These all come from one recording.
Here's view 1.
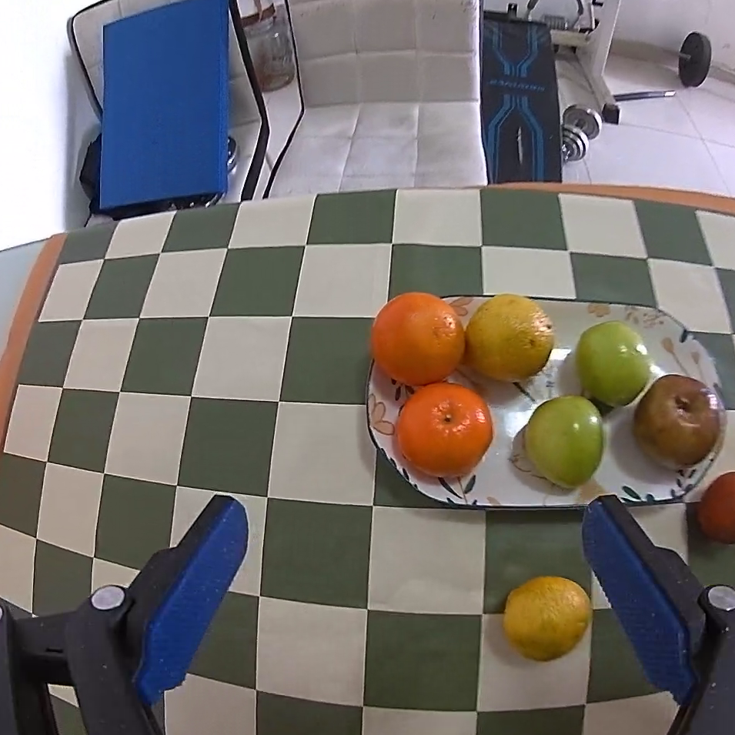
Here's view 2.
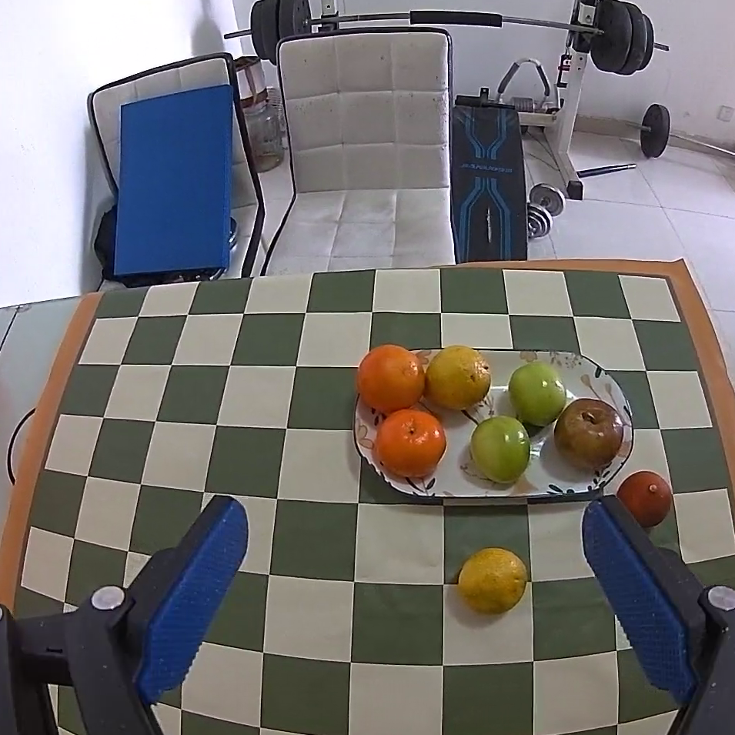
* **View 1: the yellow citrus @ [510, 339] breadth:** 6 cm
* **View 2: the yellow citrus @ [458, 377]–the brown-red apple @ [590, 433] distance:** 13 cm
